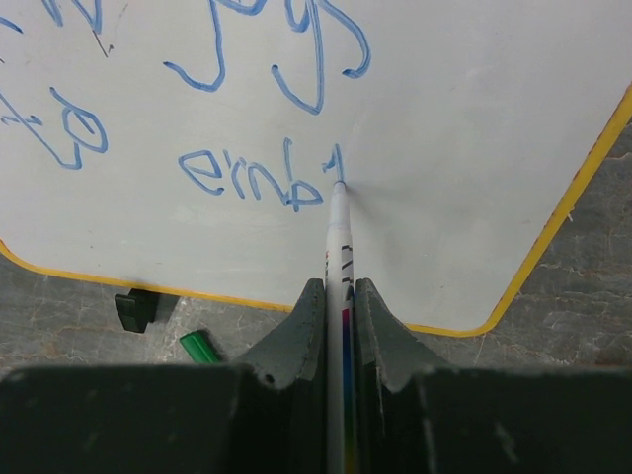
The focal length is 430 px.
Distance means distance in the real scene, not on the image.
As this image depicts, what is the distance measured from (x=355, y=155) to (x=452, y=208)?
0.05 metres

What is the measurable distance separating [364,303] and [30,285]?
280mm

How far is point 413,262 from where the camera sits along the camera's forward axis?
0.21 metres

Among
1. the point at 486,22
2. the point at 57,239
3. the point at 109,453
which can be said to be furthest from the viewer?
the point at 57,239

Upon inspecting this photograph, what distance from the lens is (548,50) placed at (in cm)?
12.5

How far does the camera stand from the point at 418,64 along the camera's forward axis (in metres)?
0.14

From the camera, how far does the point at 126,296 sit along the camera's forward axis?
0.26 metres

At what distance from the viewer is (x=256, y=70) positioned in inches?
5.94

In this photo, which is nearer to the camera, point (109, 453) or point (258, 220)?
point (109, 453)

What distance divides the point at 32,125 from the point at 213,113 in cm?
8.6

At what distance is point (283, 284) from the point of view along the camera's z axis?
244mm

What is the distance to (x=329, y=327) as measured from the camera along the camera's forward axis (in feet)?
0.33

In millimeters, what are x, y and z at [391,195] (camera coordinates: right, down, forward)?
(32, -18, 179)

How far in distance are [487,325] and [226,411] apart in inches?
9.18

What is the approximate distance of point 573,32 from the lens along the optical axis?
4.72 inches

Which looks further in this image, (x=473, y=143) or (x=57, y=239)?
(x=57, y=239)

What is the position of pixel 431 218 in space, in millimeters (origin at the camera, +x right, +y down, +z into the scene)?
(51, -8, 185)
